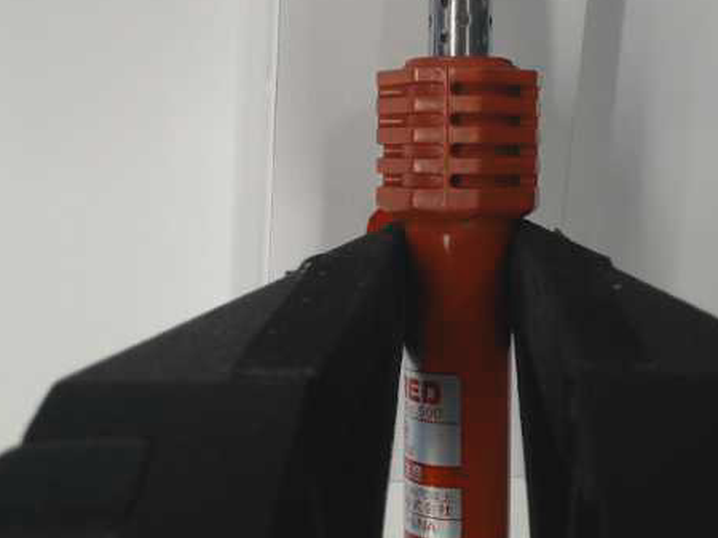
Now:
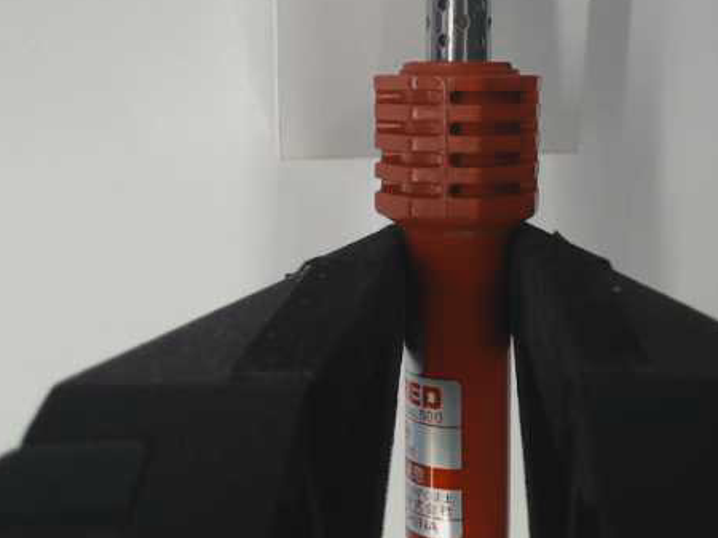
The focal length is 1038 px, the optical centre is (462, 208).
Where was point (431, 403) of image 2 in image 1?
moved
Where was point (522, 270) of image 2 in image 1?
on the gripper
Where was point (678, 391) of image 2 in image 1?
on the gripper
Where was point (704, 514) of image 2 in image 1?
on the gripper
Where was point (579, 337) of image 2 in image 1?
on the gripper
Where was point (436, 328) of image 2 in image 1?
moved
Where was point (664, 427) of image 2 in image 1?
on the gripper
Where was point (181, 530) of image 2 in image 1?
on the gripper
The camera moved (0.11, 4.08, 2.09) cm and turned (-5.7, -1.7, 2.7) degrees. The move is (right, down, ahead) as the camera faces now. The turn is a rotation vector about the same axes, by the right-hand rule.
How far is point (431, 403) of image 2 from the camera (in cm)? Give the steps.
In image 1: it moved, so can't triangulate
Depth by eye ≈ 15.3 cm
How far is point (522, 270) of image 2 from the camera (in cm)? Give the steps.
In image 1: it moves with the camera, so can't triangulate
Depth by eye ≈ 13.6 cm
